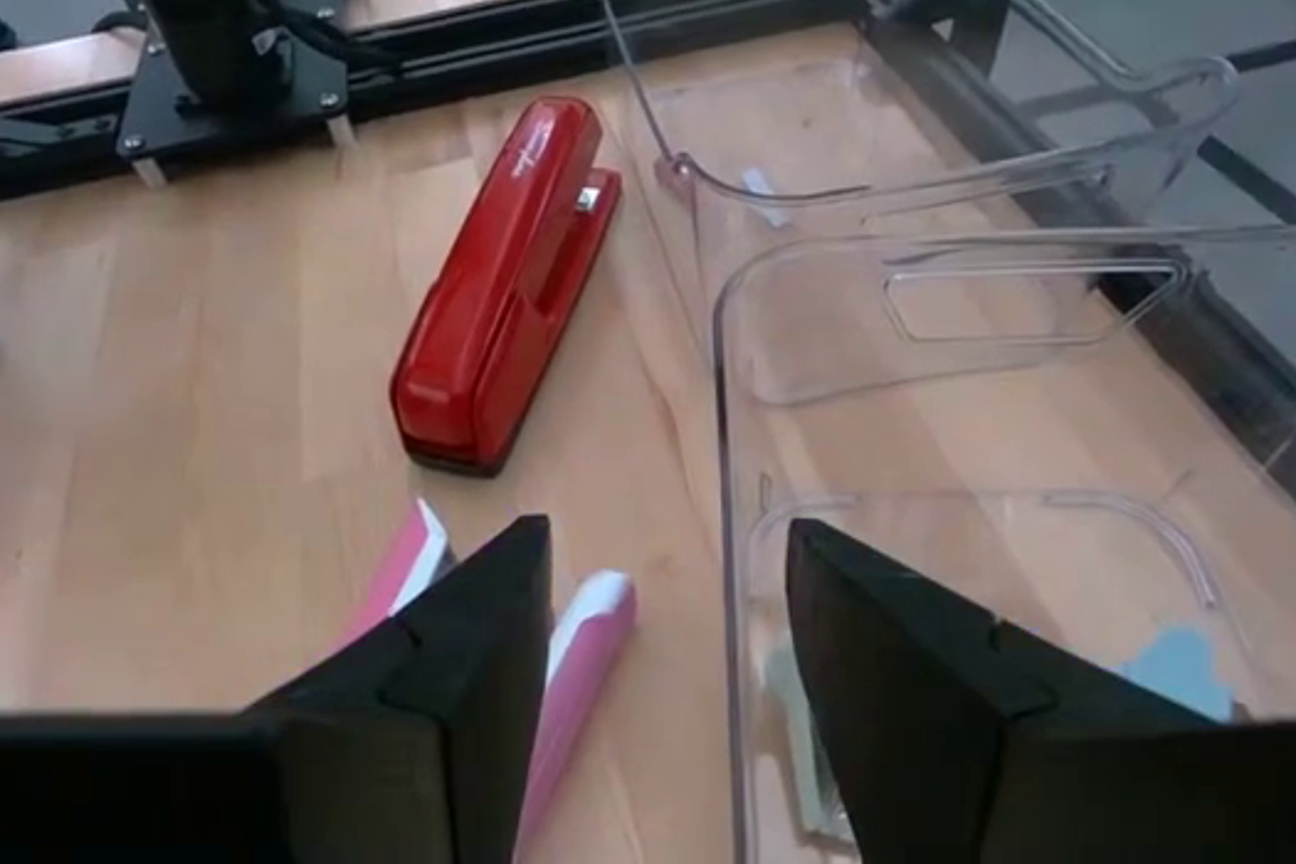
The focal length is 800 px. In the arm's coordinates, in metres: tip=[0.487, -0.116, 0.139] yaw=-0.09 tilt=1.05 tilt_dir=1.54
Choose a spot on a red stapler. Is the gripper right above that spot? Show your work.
Red stapler: at (514, 272)
Going straight down, the gripper lands at: (695, 819)
Offset right in the picture ≈ -0.053 m
Offset up in the picture ≈ 0.175 m
Picture right, in the arm's axes = (cos(yaw), sin(yaw)) = (cos(-0.09), sin(-0.09)) = (0.996, -0.090)
Picture up, in the arm's axes = (-sin(yaw), cos(yaw)) = (0.090, 0.996)
Move = offset right * picture right + offset up * picture up = -0.053 * (0.996, -0.090) + 0.175 * (0.090, 0.996) = (-0.037, 0.179) m
New position = tip + move = (0.487, -0.116) + (-0.037, 0.179) = (0.450, 0.063) m
Length of the move = sqrt((-0.037)^2 + 0.179^2) = 0.183 m
Lined up (within 0.02 m)? 0.183 >= 0.02, so no
